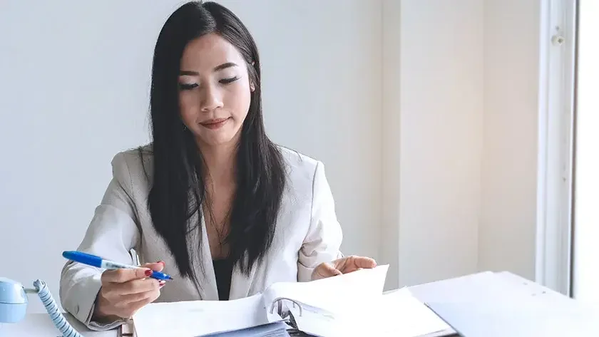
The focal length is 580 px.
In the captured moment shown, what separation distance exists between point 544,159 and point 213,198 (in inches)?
44.7

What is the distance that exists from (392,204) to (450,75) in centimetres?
53

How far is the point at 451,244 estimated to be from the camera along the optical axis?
223 centimetres

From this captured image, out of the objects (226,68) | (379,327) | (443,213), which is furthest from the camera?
(443,213)

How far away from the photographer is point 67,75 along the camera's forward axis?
1979 millimetres

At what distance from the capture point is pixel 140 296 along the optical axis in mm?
832

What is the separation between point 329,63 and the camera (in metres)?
2.20

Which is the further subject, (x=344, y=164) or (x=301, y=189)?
(x=344, y=164)

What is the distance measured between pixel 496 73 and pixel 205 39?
1.31 meters

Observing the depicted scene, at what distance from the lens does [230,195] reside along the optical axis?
1248 mm

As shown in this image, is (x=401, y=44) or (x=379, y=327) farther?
(x=401, y=44)

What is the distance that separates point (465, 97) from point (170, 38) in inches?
53.0

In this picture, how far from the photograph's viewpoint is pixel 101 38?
1992 millimetres

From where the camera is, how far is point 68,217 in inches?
80.3

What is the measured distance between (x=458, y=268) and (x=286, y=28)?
44.6 inches

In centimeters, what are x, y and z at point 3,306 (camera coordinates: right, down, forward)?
(-36, 17, 71)

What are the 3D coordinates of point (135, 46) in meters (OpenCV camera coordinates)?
(-0.58, -0.43, 2.03)

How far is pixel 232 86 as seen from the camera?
1.13m

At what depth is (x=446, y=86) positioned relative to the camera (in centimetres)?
214

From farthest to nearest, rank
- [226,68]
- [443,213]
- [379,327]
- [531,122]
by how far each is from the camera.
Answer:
1. [443,213]
2. [531,122]
3. [226,68]
4. [379,327]

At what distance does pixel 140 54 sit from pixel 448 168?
3.93 ft

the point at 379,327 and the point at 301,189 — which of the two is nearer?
the point at 379,327

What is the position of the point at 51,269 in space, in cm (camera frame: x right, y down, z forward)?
(-88, 36, 205)
